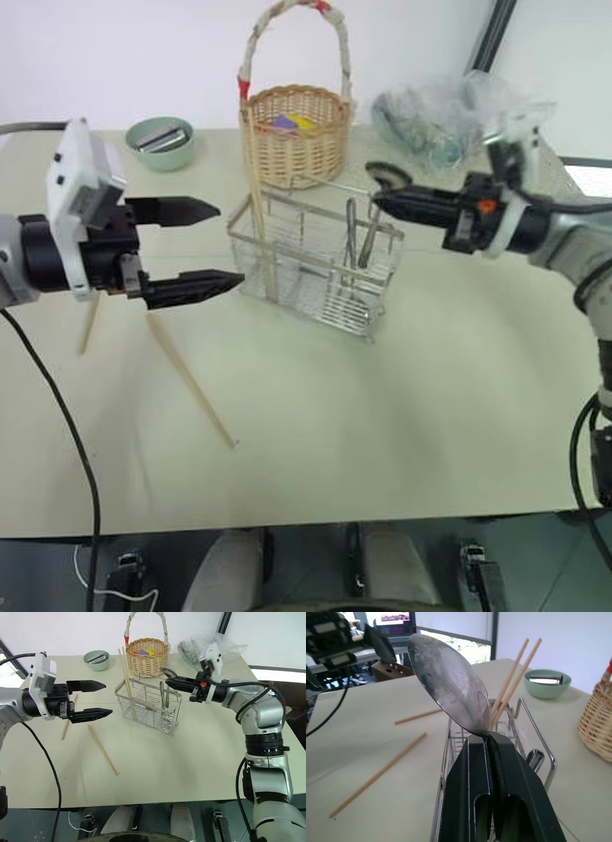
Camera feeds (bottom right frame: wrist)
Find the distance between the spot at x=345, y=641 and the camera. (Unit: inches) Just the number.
9.0
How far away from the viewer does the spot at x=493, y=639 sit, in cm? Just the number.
108.8
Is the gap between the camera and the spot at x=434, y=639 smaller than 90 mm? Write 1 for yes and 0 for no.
0
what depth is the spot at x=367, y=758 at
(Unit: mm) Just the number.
385
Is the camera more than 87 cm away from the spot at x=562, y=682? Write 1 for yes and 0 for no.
0
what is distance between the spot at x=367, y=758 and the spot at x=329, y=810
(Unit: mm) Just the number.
114
